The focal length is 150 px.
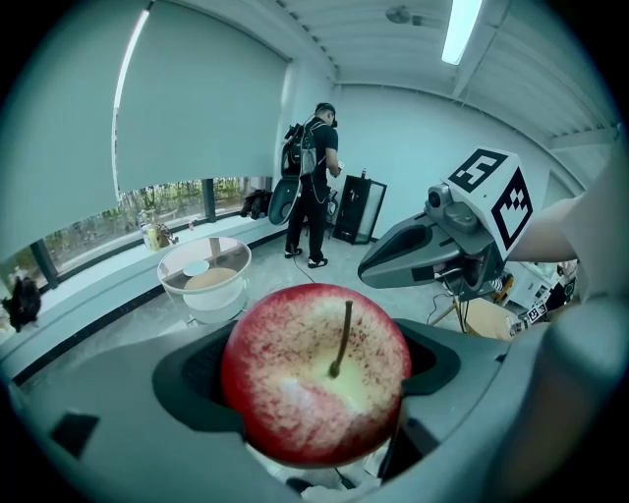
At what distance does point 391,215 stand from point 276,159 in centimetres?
222.4

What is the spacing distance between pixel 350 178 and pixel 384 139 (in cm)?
99.1

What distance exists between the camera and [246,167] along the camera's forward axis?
5.464ft

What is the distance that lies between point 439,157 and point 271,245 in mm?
3162

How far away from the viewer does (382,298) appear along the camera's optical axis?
1.573m

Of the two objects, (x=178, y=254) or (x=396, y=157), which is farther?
(x=396, y=157)

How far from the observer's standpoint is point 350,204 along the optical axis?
255.4cm

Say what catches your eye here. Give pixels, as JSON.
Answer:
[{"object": "red apple", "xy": [316, 372]}]

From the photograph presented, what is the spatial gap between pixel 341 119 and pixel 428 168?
72.92 inches

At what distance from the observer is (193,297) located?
0.899m

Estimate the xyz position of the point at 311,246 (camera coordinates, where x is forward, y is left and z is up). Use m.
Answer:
(1.833, 0.048, 0.074)

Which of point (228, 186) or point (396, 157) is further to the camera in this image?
point (396, 157)

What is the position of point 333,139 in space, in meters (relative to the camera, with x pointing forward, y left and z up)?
(1.199, -0.177, 1.072)

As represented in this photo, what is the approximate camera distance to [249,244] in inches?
76.76

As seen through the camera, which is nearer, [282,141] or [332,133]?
[332,133]

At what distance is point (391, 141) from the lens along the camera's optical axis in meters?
2.086

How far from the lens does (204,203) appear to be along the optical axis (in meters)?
1.504

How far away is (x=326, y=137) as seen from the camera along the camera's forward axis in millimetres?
1182
